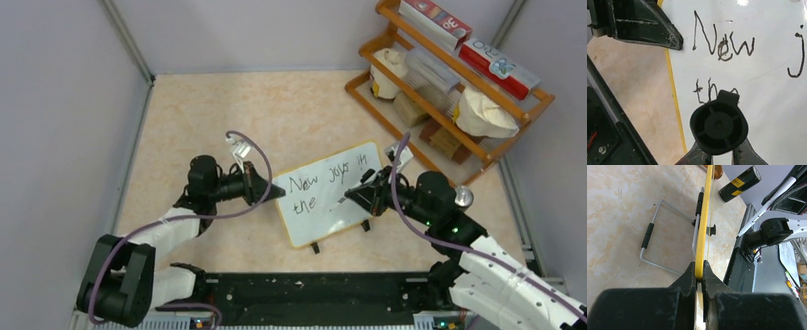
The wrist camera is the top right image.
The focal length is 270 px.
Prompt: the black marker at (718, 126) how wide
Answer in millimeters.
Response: 18 millimeters

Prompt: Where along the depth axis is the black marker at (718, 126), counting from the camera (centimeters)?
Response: 9.0 centimeters

